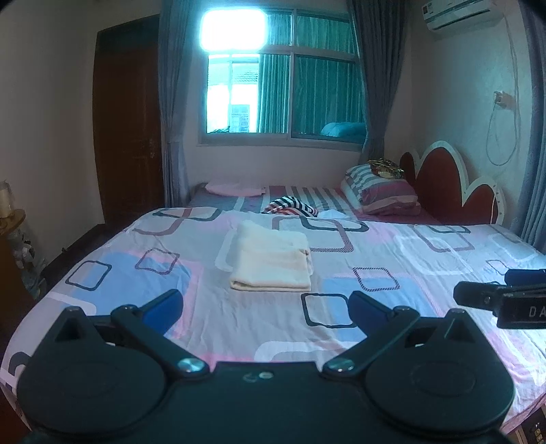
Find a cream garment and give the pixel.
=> <271, 261>
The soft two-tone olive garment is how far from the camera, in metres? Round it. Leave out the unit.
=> not in the image
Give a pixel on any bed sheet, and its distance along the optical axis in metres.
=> <392, 260>, 0.7 meters
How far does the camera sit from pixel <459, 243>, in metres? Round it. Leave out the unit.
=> 0.8
